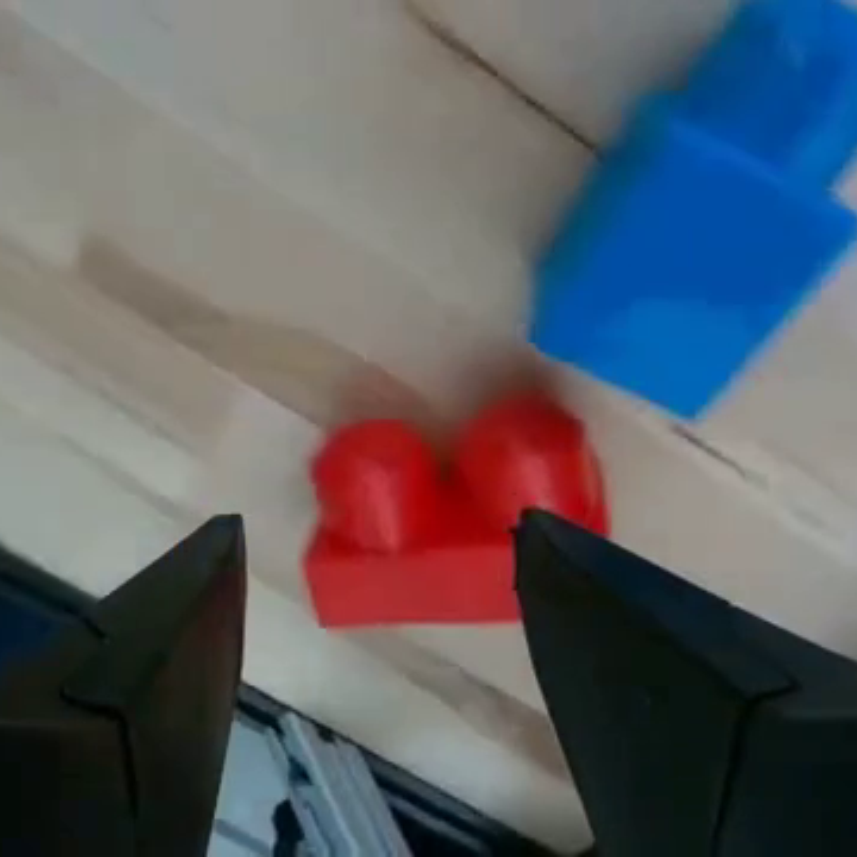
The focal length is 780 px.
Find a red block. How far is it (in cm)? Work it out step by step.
Location: (408, 558)
Edge pixels: (310, 543), (603, 492)
Size in the image = √((603 − 310)² + (543 − 492)²) = 297 px
Real size ≈ 6.1 cm
Depth = focal length × real size ÷ size in the image = 780 × 6.1 ÷ 297 = 16.0 cm
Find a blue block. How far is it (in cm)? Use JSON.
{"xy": [703, 236], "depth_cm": 10.8}
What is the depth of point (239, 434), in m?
0.187
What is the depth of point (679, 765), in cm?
6.7
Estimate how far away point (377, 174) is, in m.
0.145
